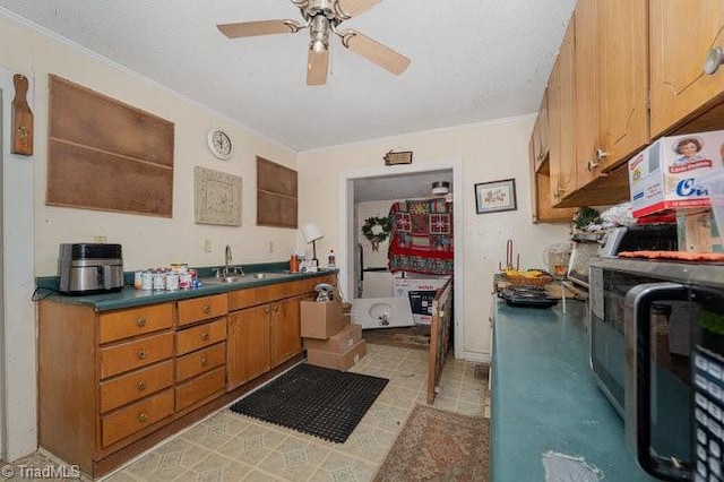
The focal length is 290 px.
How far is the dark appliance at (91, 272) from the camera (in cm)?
160.0
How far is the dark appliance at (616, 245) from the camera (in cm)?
92.4
